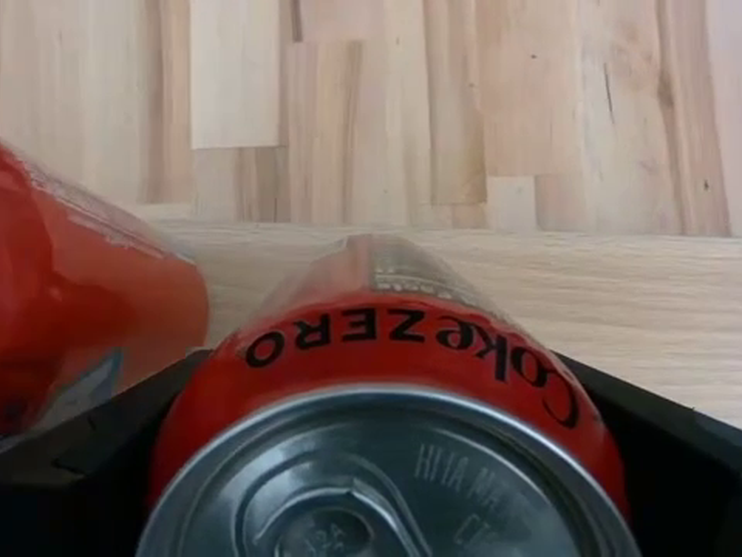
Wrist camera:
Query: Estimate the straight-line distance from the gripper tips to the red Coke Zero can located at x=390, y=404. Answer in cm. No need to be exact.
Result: 5 centimeters
